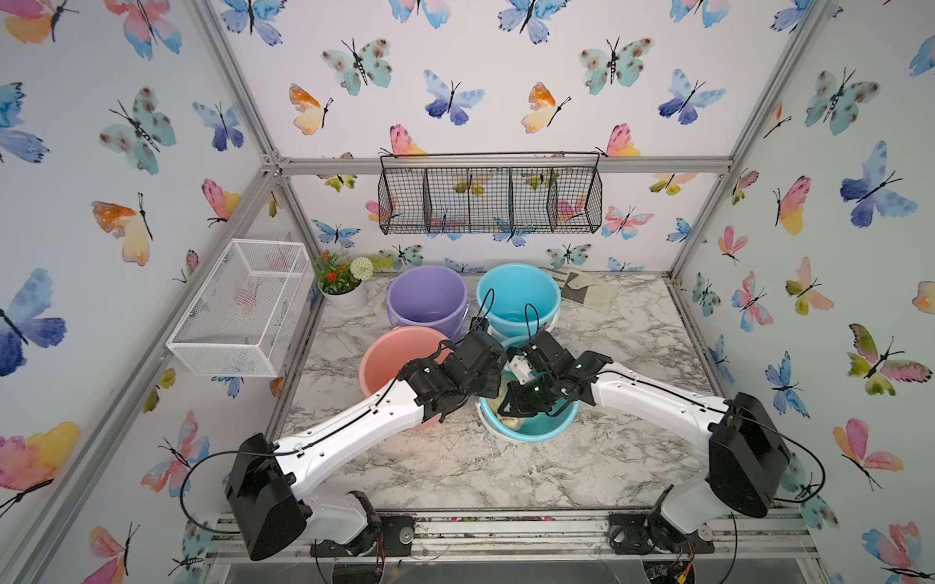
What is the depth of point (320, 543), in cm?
74.3
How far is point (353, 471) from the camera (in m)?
0.841
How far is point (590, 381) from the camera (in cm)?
58.1
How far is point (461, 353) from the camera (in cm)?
57.6
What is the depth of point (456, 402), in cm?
55.5
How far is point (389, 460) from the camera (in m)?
0.853
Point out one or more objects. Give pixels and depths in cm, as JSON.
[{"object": "pink plastic bucket", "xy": [380, 355], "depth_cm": 83.7}, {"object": "aluminium front rail", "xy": [434, 533], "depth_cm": 76.4}, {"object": "purple plastic bucket", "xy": [432, 293], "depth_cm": 95.2}, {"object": "beige patterned folded cloth", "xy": [579, 287], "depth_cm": 119.8}, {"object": "potted flower plant", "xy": [343, 283], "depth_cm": 102.1}]
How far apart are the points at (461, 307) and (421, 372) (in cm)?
39.7
